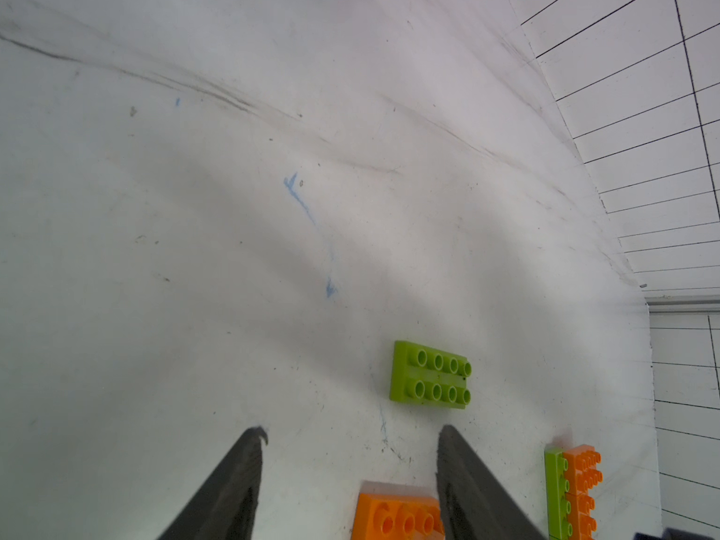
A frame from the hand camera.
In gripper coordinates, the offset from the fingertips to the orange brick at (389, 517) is 28 mm right, 89 mm down and 23 mm forward.
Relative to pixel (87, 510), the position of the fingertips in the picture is higher.
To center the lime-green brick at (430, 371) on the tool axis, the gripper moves 59 mm right and 55 mm down.
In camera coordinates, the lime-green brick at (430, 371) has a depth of 191 mm.
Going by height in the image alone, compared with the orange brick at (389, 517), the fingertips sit higher.
